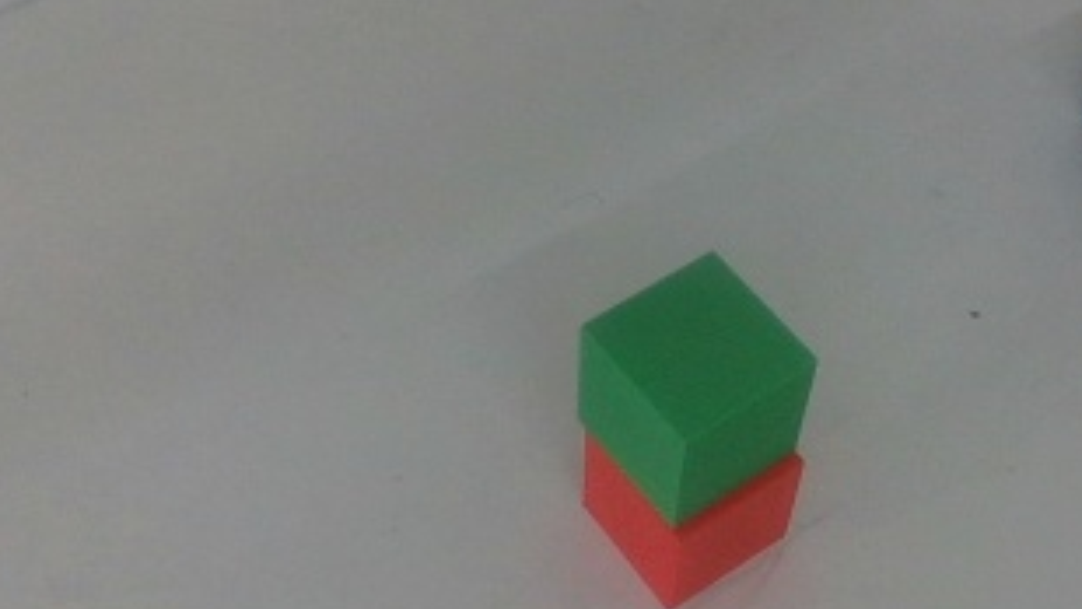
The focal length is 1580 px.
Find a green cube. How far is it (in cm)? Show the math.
Location: (695, 358)
Edges: (603, 443), (785, 325)
Size in the image = √((785 - 603)² + (443 - 325)²) = 217 px
True size ≈ 6.7 cm
Depth = focal length · true size / size in the image = 1580 · 6.7 / 217 = 48.8 cm
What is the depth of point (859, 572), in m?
0.541
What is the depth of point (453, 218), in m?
0.622
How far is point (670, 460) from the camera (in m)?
0.457
